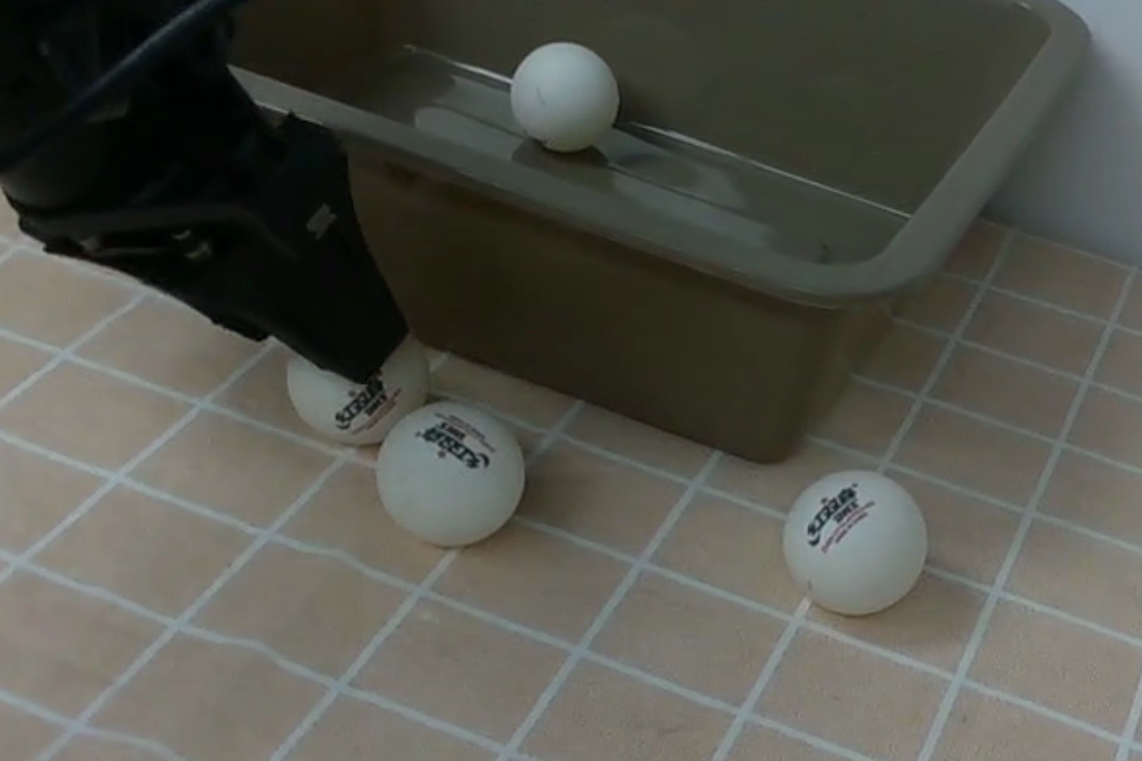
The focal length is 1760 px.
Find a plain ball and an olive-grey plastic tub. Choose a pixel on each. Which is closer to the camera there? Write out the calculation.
Plain ball: at (564, 92), depth ≈ 64.5 cm
Olive-grey plastic tub: at (667, 272), depth ≈ 48.7 cm
Comparison: 48.7 < 64.5
Closer: olive-grey plastic tub
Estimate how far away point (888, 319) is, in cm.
58.2
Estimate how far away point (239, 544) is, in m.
0.48
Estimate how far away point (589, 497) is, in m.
0.52
